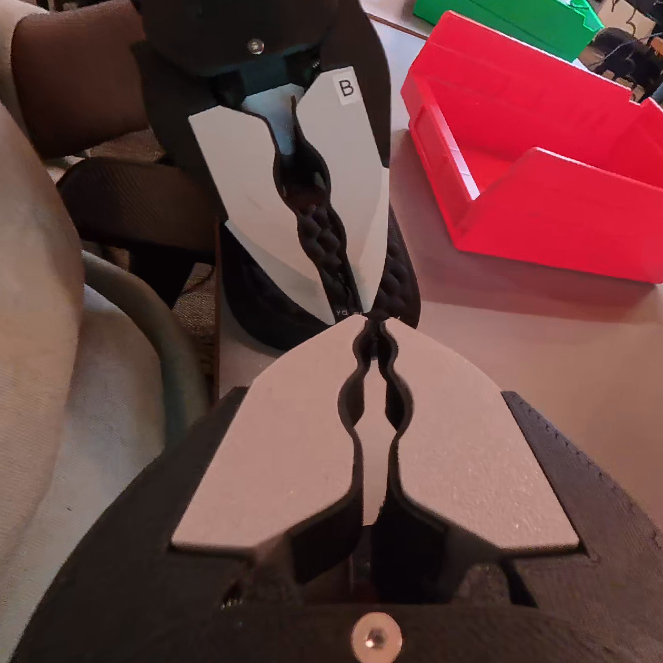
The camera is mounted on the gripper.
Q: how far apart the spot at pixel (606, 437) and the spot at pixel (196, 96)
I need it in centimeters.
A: Best guess: 31.0 cm.
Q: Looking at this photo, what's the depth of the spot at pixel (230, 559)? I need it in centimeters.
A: It's 6.3 cm away.
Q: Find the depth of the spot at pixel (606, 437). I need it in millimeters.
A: 272 mm.
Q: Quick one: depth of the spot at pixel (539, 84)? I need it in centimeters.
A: It's about 42.8 cm away.
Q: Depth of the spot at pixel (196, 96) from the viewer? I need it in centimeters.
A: Somewhere near 16.9 cm.
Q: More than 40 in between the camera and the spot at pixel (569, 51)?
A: No
